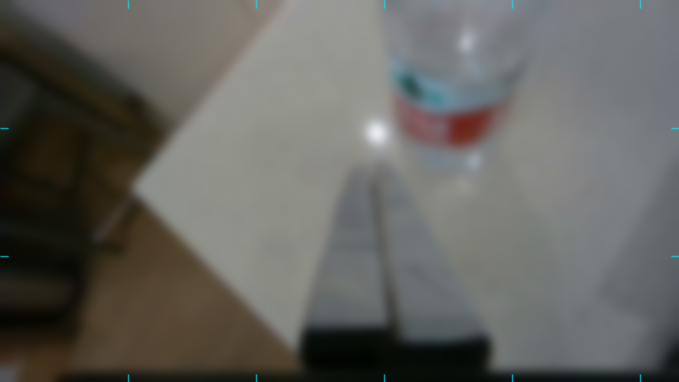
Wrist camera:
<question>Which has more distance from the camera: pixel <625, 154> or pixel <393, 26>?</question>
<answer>Pixel <625, 154>.</answer>
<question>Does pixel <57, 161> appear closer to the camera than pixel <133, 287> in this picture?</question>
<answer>No.</answer>
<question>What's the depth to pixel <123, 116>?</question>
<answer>~1.52 m.</answer>
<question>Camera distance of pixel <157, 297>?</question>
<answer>~1.24 m.</answer>
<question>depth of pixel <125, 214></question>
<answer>~1.40 m.</answer>
